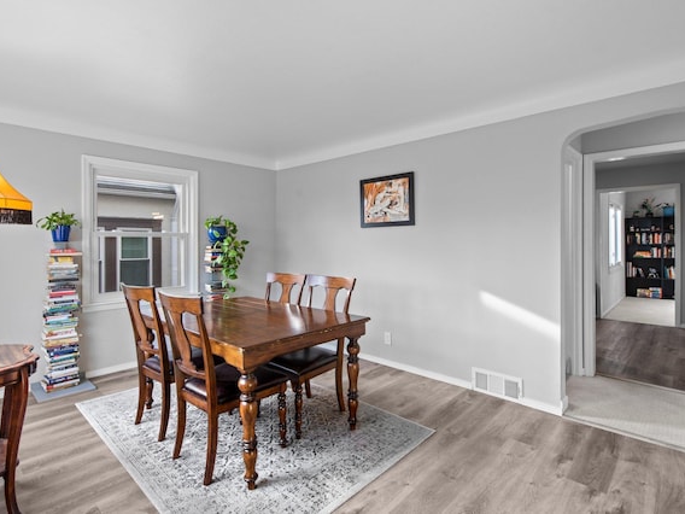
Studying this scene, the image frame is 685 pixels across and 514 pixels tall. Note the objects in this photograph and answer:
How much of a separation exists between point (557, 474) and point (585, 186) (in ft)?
8.76

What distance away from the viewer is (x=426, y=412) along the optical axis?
9.77ft

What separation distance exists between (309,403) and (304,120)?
2.40m

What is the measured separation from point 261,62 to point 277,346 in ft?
5.51

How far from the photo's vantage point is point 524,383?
10.3 feet

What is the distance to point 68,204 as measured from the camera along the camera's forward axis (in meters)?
3.46

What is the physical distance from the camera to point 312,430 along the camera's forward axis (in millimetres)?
2644

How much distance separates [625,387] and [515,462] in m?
1.83

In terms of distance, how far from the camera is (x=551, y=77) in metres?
2.66

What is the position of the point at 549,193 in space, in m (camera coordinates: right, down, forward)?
(1.53, -0.47, 2.99)

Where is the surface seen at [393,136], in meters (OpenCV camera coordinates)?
(0.50, -1.18, 3.94)

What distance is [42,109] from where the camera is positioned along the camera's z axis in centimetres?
313

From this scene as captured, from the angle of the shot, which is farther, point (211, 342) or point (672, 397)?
point (672, 397)

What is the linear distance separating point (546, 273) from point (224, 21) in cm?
269

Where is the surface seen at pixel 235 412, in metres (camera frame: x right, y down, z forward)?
(-0.79, 1.15, 2.93)

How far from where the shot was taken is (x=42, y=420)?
2.75 metres

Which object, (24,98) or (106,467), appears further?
(24,98)

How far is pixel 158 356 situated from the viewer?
2.44 metres

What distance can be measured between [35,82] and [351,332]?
2.69 m

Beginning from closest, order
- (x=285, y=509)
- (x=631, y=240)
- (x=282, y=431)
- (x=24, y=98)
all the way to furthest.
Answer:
1. (x=285, y=509)
2. (x=282, y=431)
3. (x=24, y=98)
4. (x=631, y=240)

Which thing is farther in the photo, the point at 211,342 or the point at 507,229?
the point at 507,229

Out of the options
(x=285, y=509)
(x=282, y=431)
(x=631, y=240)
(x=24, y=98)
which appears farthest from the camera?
(x=631, y=240)

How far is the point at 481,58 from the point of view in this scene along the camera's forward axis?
2.39 meters
